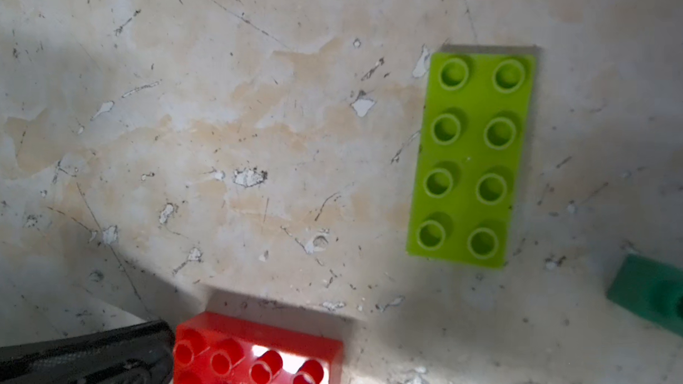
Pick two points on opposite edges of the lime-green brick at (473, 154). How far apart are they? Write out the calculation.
Real span ≈ 3.0 cm
Endpoints: (420, 146), (519, 162)
Span in the image = √((519 - 420)² + (162 - 146)²) = 100 px
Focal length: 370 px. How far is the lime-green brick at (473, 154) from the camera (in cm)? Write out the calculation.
Depth = focal length · real span / span in the image = 370 · 3.0 / 100 = 11.1 cm
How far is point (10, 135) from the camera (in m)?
0.19
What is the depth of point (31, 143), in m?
0.19
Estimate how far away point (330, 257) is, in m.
0.14
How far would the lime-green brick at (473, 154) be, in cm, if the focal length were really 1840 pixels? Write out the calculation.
Depth = focal length · real span / span in the image = 1840 · 3.0 / 100 = 55.2 cm
